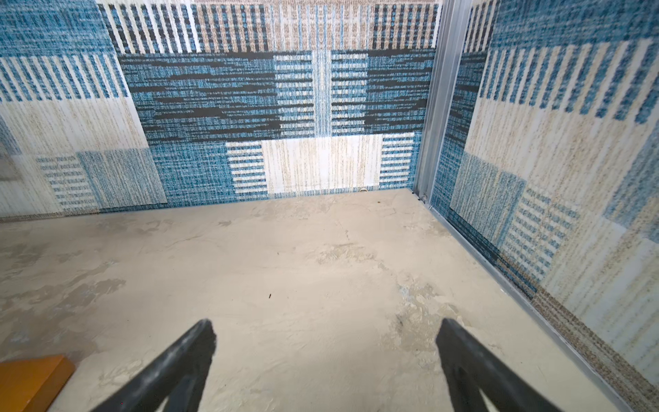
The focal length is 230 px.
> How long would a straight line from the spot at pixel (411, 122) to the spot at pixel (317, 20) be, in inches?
roughly 9.9 inches
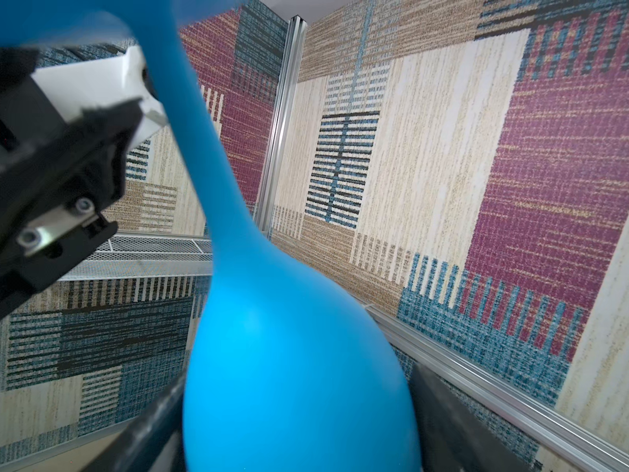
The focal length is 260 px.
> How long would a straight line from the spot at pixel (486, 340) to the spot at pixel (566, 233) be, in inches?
roughly 6.3 inches
